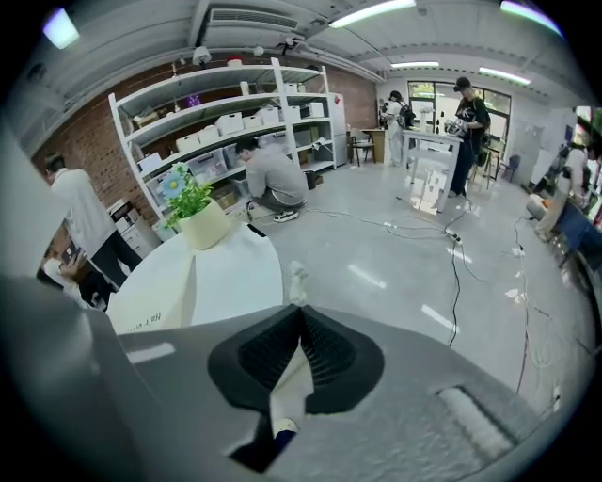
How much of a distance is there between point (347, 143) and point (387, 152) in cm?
85.9

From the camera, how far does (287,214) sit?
1.496 metres

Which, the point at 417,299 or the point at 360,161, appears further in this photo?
the point at 360,161

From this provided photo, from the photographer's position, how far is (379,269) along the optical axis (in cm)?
85.8

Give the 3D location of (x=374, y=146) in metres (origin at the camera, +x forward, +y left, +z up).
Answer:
(2.557, -1.560, 1.913)

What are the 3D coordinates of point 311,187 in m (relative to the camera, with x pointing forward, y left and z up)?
(2.055, -0.149, 0.716)

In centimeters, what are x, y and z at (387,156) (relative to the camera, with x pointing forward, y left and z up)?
(253.9, -181.3, 168.4)

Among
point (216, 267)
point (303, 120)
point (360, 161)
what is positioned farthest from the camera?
point (360, 161)

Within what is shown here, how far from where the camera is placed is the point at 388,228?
113.8 cm

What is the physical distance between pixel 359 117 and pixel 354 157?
1.610 metres

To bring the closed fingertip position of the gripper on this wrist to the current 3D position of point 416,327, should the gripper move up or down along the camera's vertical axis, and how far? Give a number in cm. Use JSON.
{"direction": "down", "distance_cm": 41.6}

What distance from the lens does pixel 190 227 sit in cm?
24.3

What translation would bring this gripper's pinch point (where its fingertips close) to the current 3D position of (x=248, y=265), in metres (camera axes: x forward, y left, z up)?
(0.109, 0.077, 0.005)

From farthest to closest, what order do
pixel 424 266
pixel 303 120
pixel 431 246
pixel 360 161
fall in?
1. pixel 360 161
2. pixel 303 120
3. pixel 431 246
4. pixel 424 266

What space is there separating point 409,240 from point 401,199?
0.740 meters

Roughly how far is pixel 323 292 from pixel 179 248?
756 millimetres

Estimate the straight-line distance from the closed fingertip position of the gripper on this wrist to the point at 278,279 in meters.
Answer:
0.084

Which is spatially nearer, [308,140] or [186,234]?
[186,234]

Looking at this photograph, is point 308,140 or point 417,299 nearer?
point 417,299

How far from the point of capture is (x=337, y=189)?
1910mm

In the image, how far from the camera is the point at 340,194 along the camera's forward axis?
177.9 centimetres

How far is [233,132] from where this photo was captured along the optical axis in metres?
1.336

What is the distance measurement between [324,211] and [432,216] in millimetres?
1133

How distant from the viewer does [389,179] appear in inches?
76.63

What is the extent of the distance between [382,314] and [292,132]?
2.299m

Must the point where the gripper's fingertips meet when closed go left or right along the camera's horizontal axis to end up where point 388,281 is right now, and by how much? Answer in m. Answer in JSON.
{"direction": "right", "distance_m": 0.546}

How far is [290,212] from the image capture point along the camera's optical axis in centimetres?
150.4
